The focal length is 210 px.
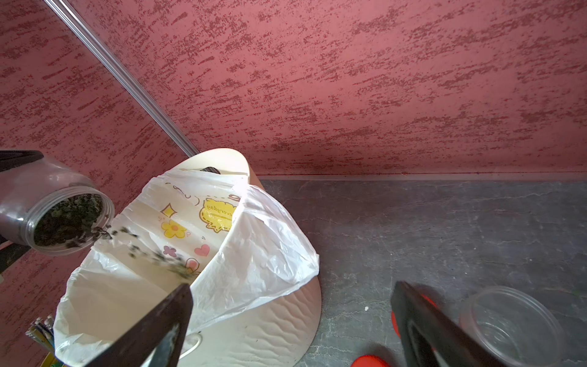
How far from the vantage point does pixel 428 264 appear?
36.4 cm

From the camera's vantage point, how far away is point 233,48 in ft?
1.475

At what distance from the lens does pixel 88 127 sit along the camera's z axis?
1.977 feet

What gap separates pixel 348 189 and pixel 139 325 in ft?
1.714

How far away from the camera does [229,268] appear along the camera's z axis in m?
0.177

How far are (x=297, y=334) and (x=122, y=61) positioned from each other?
2.730 ft

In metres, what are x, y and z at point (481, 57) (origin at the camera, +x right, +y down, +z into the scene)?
(0.288, -0.171, 0.307)

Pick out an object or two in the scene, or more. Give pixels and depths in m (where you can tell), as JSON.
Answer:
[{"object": "open clear jar", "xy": [54, 210]}, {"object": "empty jar", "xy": [511, 324]}, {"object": "white printed bag", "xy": [260, 254], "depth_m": 0.194}]

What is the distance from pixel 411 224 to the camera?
0.420 m

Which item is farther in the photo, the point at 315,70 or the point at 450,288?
the point at 315,70

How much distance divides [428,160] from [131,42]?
80.9 cm

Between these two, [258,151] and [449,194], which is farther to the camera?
[258,151]

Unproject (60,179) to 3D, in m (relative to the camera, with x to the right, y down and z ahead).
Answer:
(-0.238, 0.000, 0.212)

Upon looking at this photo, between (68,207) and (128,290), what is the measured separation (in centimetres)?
13.8

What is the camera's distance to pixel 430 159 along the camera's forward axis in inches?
18.21

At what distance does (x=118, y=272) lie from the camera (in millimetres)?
288

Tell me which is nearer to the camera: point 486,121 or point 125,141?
point 486,121

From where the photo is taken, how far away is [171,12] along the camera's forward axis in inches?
17.49
